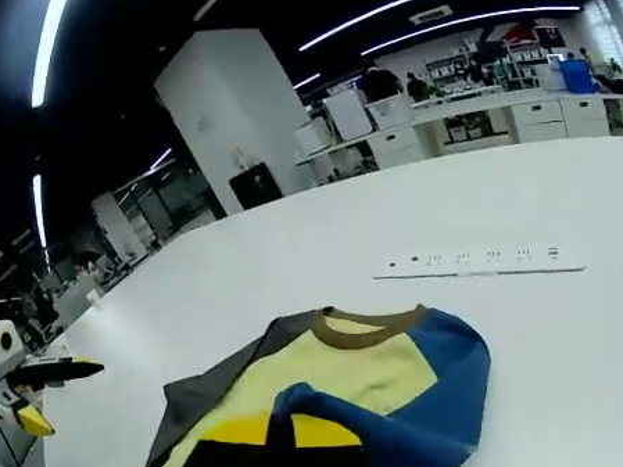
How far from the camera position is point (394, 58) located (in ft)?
16.910

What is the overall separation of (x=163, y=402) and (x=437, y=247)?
0.450m

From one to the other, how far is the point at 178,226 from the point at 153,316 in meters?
4.989

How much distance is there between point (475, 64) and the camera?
167.23 inches

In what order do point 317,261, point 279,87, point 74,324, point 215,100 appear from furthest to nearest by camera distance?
point 279,87 → point 215,100 → point 74,324 → point 317,261

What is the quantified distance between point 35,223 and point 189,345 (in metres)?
5.931

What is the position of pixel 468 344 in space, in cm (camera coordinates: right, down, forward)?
(14.0, 9.0, 21.7)

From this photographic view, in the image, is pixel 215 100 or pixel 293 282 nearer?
pixel 293 282

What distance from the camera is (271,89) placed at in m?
2.911

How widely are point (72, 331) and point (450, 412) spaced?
148.7cm

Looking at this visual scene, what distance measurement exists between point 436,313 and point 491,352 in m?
0.074

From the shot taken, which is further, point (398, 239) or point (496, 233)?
point (398, 239)

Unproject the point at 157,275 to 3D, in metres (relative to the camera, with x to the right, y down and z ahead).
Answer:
(-0.607, 0.154, 1.039)

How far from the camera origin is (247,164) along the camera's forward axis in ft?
9.134

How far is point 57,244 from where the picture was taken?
405.6cm

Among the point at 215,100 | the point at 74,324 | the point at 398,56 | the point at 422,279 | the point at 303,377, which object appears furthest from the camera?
the point at 398,56

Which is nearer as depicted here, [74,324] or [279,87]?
[74,324]

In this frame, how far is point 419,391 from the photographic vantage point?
0.655 feet

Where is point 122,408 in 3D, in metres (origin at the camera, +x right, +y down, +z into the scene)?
(-0.297, 0.273, 0.334)

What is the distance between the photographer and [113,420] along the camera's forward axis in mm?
309

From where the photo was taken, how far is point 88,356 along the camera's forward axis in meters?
0.607

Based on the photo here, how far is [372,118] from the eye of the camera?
2.227m

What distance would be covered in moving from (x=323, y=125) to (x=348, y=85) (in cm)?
46.8
